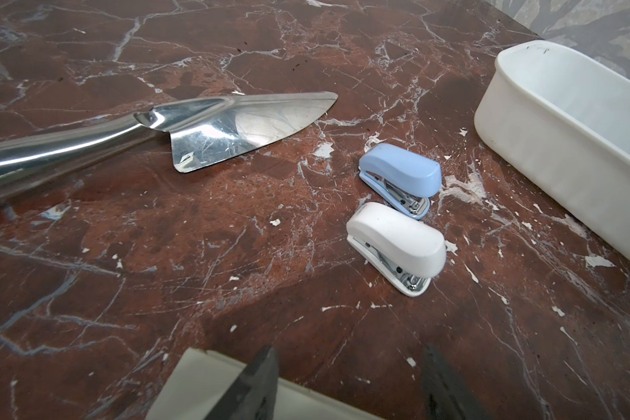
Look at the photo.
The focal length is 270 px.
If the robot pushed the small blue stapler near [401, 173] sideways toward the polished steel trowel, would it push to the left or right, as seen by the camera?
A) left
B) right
A
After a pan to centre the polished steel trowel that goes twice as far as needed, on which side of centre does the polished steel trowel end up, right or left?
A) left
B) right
B
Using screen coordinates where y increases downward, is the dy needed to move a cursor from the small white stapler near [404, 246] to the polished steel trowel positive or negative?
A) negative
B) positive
A
